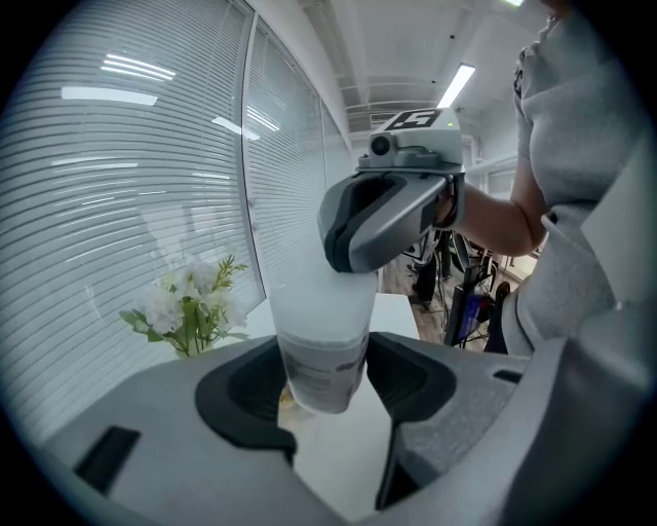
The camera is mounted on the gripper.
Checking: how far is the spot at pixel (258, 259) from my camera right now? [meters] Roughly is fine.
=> roughly 0.63 m
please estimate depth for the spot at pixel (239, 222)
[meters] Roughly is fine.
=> roughly 0.54 m
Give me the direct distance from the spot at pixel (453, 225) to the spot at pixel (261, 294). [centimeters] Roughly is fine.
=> roughly 70 cm
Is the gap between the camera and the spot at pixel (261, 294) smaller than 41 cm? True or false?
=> false
